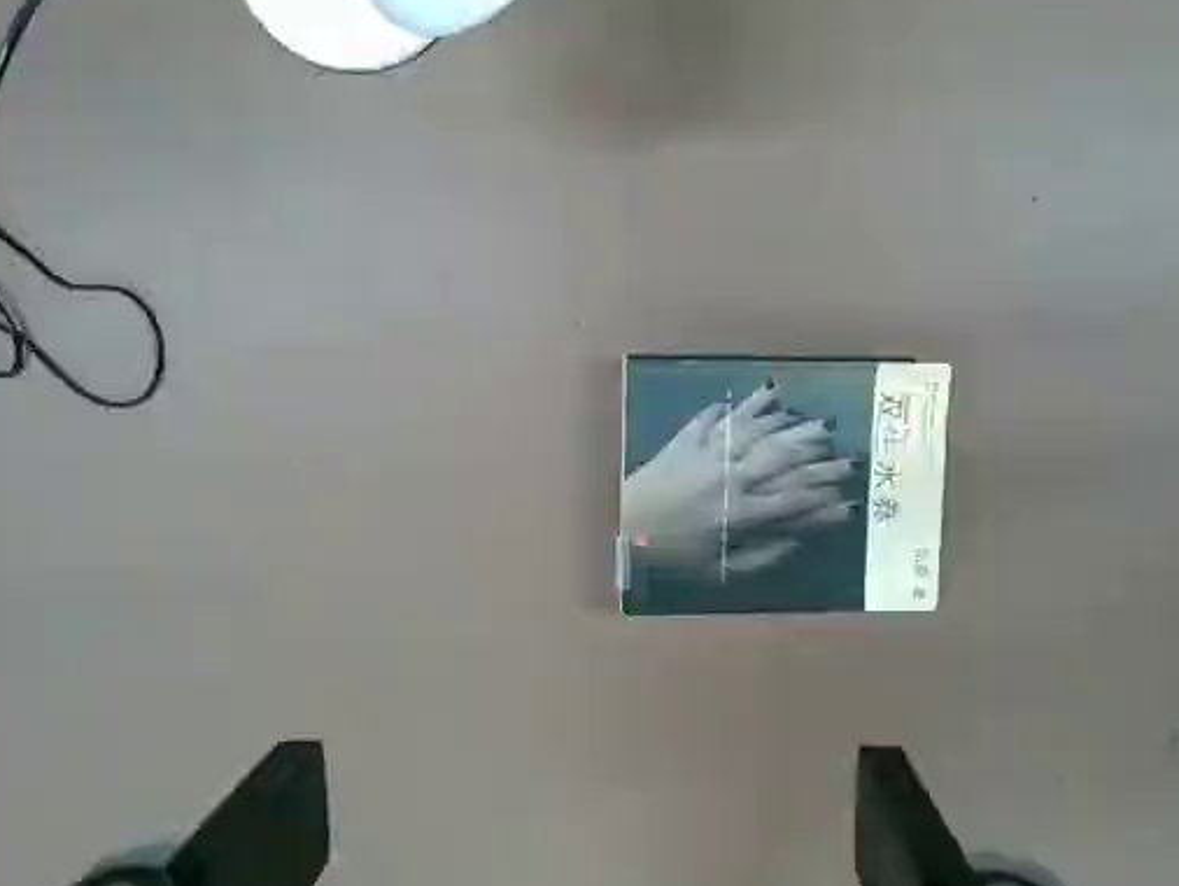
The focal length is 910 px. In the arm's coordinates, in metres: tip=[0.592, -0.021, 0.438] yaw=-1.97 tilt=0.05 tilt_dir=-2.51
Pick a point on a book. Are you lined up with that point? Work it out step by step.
Book: at (784, 481)
Spot straight below the gripper: (614, 439)
Error right in the picture ≈ 0.108 m
Error up in the picture ≈ -0.025 m
Picture right, in the arm's axes = (cos(yaw), sin(yaw)) = (cos(-1.97), sin(-1.97)) = (-0.389, -0.921)
Picture up, in the arm's axes = (-sin(yaw), cos(yaw)) = (0.921, -0.389)
Move = error right × picture right + error up × picture up = 0.108 × (-0.389, -0.921) + (-0.025) × (0.921, -0.389) = (-0.065, -0.090) m
Goal = tip + move = (0.592, -0.021) + (-0.065, -0.090) = (0.527, -0.111) m
Distance to move = √((-0.065)² + (-0.090)²) = 0.111 m
Lined up (within 0.02 m)? 0.111 ≥ 0.02, so no
